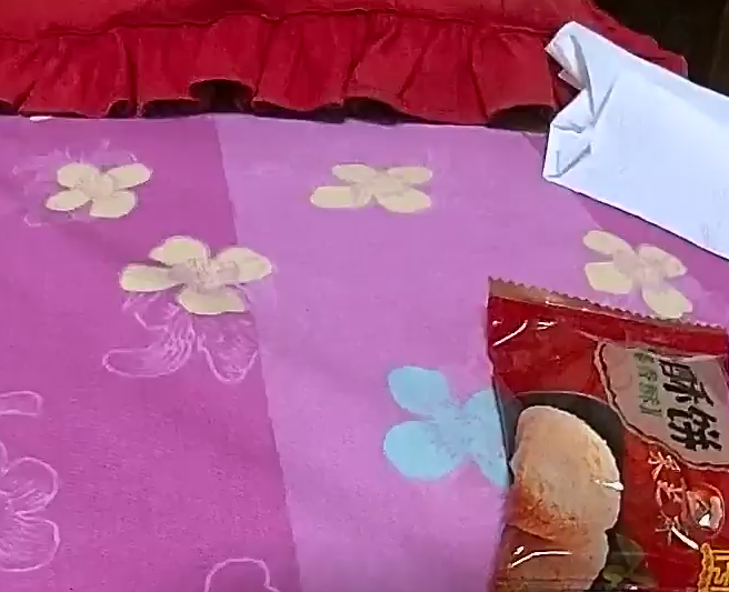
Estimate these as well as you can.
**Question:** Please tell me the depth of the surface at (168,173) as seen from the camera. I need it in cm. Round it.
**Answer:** 28 centimetres.

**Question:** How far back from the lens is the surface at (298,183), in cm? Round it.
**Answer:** 27 centimetres.

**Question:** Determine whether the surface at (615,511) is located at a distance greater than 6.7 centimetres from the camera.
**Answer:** Yes.

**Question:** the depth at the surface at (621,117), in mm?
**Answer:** 285 millimetres.

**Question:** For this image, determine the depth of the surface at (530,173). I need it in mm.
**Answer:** 302 millimetres.

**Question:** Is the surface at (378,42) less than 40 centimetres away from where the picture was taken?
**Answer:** Yes.

